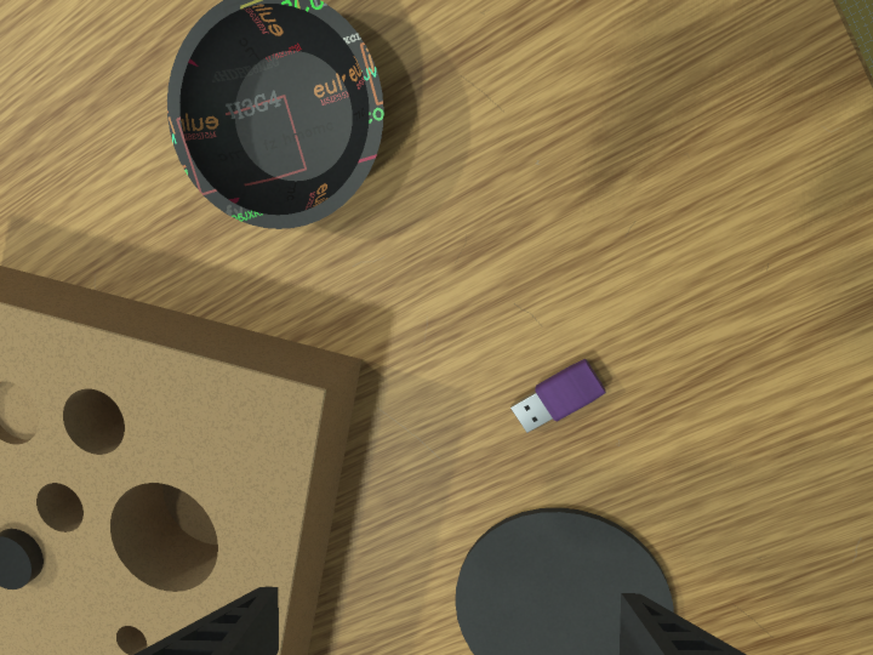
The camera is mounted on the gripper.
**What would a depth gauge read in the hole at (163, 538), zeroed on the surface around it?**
1.4 inches.

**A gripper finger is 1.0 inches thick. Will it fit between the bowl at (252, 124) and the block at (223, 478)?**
Yes.

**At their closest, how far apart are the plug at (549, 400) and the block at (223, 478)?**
2.5 inches.

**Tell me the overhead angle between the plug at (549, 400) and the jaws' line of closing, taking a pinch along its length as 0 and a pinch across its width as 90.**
34 degrees.

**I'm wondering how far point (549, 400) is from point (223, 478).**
4.9 inches.

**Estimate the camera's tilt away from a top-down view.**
17 degrees.

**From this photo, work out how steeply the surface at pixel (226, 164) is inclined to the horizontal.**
53 degrees.

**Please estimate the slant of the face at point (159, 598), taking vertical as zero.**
90 degrees.

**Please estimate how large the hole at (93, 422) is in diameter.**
1.0 inches.

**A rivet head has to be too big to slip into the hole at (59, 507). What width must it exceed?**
0.8 inches.

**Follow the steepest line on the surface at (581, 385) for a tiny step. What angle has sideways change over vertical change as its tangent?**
89 degrees.

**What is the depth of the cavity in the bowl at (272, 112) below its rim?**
0.7 inches.

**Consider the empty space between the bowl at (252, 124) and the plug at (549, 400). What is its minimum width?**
3.9 inches.

